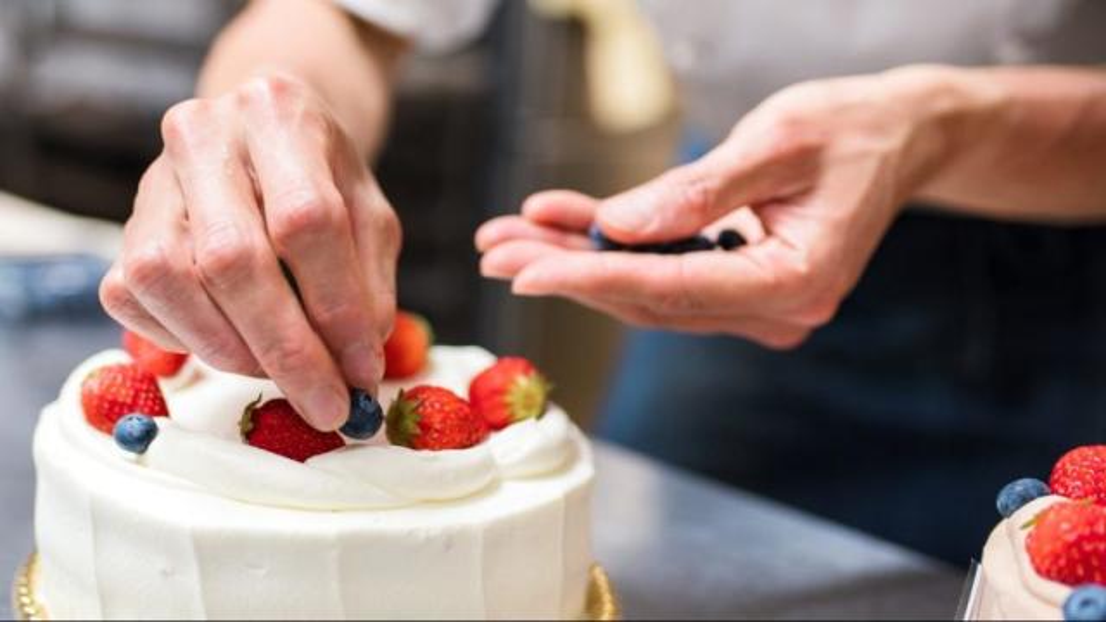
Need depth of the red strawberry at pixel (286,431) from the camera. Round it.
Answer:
Depth: 70 centimeters.
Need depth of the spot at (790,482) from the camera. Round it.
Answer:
Depth: 99 centimeters.
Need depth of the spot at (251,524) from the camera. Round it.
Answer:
Depth: 68 centimeters.
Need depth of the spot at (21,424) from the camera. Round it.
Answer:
Depth: 99 centimeters.
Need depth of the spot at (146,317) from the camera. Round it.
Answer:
Depth: 68 centimeters.
